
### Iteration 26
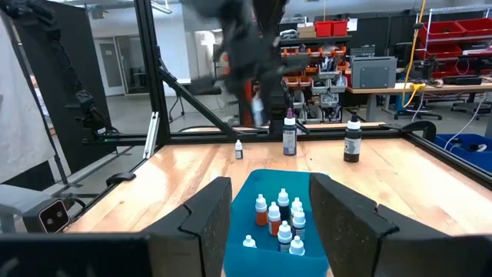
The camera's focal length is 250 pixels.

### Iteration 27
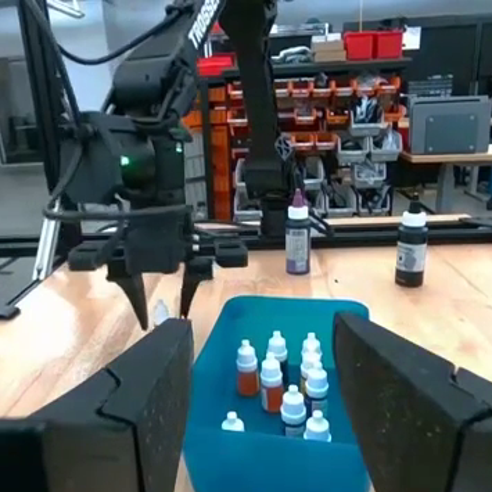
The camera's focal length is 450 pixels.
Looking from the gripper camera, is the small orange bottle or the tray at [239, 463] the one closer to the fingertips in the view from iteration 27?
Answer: The tray
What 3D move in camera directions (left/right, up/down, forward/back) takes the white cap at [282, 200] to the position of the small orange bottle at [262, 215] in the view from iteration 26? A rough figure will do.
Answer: Left: 31 mm / down: 25 mm / forward: 3 mm
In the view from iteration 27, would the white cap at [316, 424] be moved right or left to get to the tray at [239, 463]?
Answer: Left
